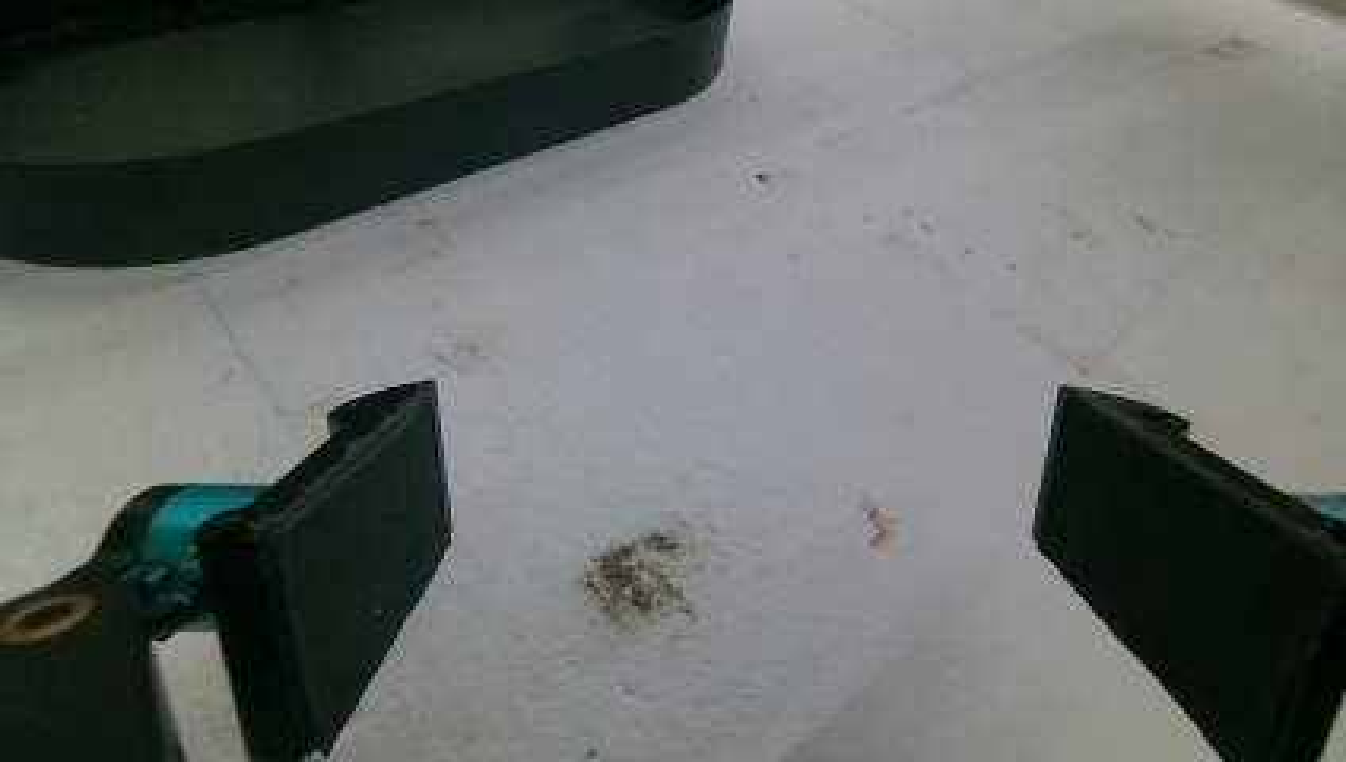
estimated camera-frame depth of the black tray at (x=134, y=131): 21.9 centimetres
